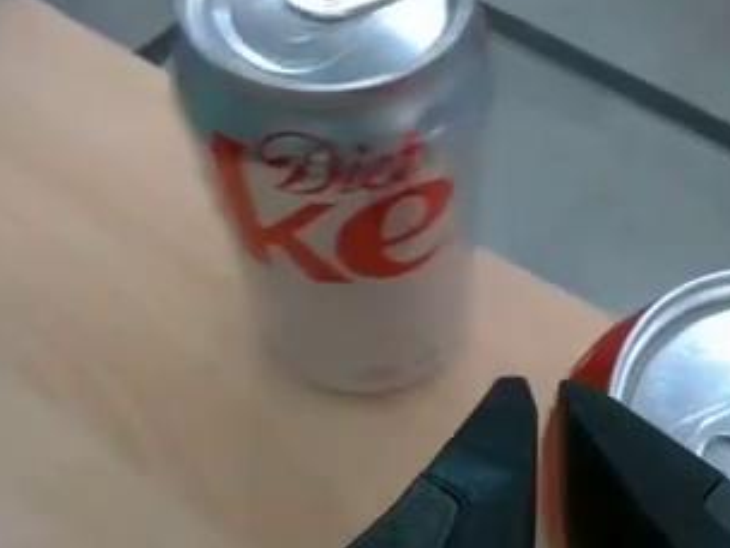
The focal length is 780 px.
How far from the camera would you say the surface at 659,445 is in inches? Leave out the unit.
3.1
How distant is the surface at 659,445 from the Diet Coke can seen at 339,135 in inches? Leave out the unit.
3.4
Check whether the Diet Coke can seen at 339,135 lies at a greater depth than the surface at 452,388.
No.
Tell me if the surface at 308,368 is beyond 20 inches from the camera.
No.
